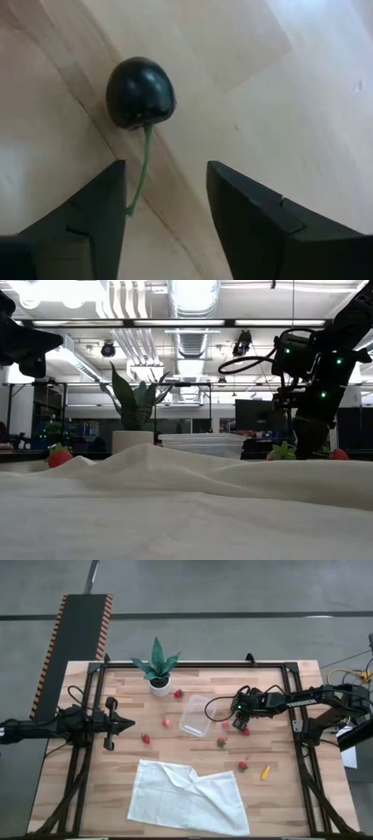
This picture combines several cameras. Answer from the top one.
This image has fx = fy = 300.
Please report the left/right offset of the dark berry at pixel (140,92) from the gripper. The side-to-side move that centers the gripper on the dark berry at pixel (140,92) is 1.2 centimeters to the left.
